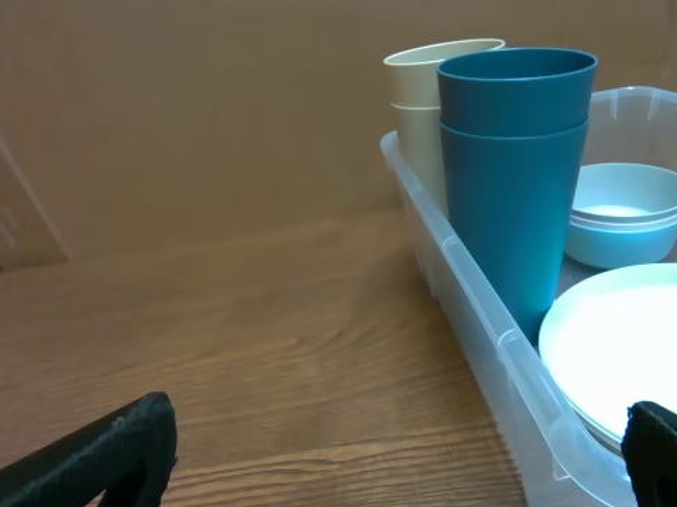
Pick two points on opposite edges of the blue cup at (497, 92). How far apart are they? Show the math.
Actual span ~ 8.0 cm
Edges: (440, 92), (591, 92)
Span in the image = 591 - 440 = 151 px
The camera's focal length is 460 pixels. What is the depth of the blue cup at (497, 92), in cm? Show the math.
Distance from the camera = focal length * actual span / span in the image = 460 * 8.0 / 151 = 24.4 cm
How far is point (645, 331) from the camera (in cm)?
31.7
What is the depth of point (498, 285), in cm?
30.6
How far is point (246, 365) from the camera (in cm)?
38.0
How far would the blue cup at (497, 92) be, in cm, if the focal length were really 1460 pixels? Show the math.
Distance from the camera = focal length * actual span / span in the image = 1460 * 8.0 / 151 = 77.4 cm
